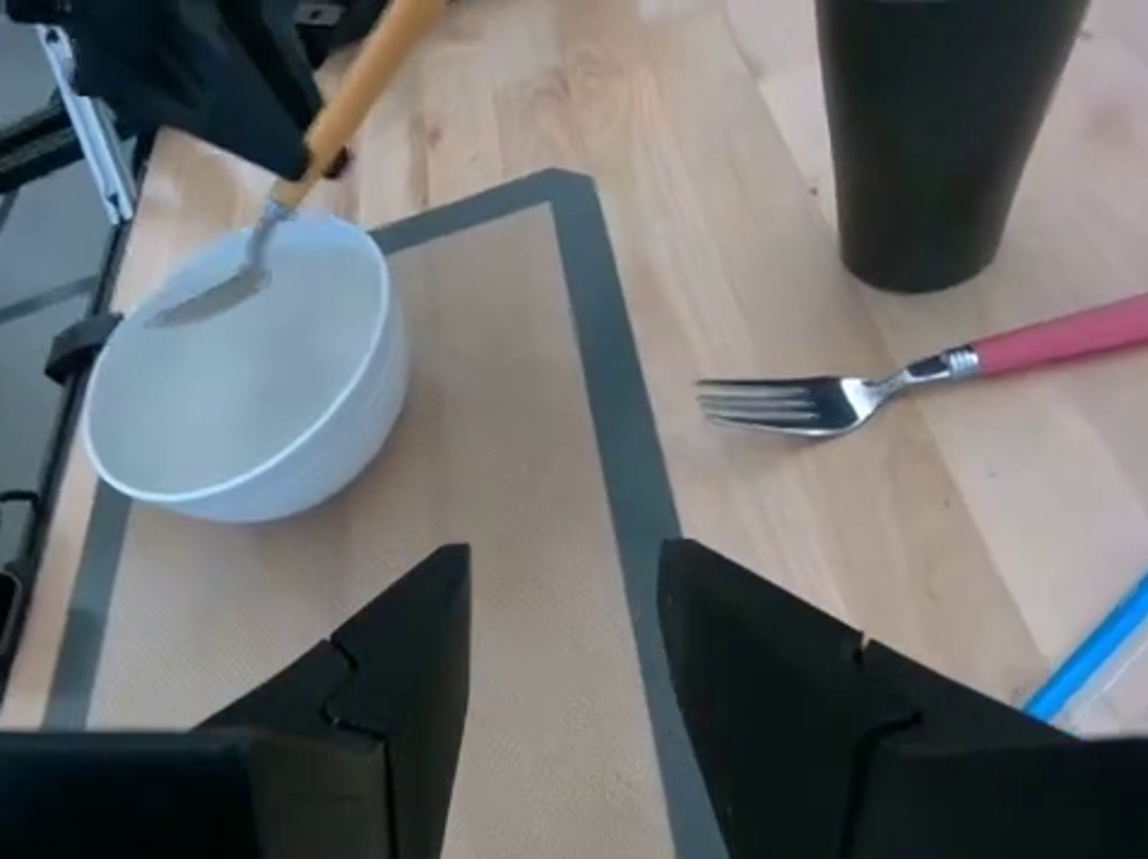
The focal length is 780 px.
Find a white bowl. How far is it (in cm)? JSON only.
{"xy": [246, 400], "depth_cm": 40.1}
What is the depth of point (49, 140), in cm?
65.0
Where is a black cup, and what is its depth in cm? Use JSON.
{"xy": [942, 68], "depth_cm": 22.7}
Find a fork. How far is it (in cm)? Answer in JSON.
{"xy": [824, 405], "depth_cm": 29.5}
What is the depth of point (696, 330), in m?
0.341
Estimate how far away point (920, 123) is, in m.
0.245
